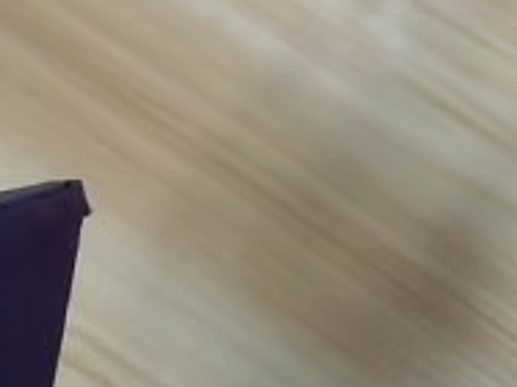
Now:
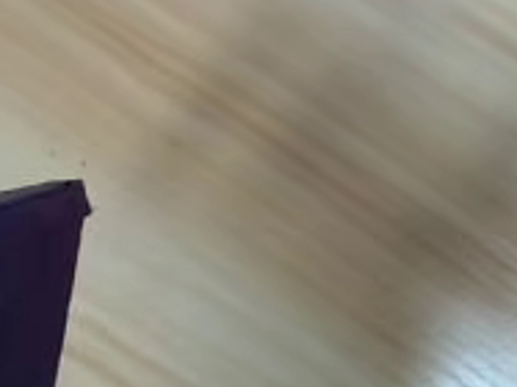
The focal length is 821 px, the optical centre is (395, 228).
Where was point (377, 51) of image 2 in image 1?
[336, 108]
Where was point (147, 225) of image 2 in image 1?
[138, 249]
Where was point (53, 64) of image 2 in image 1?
[63, 115]
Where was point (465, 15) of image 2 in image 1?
[409, 81]
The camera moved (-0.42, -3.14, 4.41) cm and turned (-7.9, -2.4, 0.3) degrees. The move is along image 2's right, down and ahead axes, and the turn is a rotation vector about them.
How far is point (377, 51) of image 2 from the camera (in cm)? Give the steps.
Same point in image 1: (336, 108)
Lens distortion: small
Corrected for the turn = (336, 108) rotated by (7.9, 2.4, -0.3) degrees = (368, -10)
Parallax in y = -10 - 51 = -61 px
Pixels from centre = -10 - 228 = -238 px
Depth = (focal length * move down - pixels from centre * move ahead) / parallax = (821 * (-3.14) - (-238) * 4.41) / (-61) = (-2577.94 - (-1049.58)) / (-61) = -1528.36 / (-61) = 25.1 cm
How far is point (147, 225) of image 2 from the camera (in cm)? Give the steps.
Same point in image 1: (138, 249)
Lens distortion: small
Corrected for the turn = (138, 249) rotated by (7.9, 2.4, -0.3) degrees = (174, 137)
Parallax in y = 137 - 225 = -88 px
Pixels from centre = 137 - 228 = -91 px
Depth = (focal length * move down - pixels from centre * move ahead) / parallax = (821 * (-3.14) - (-91) * 4.41) / (-88) = (-2577.94 - (-401.31)) / (-88) = -2176.63 / (-88) = 24.7 cm
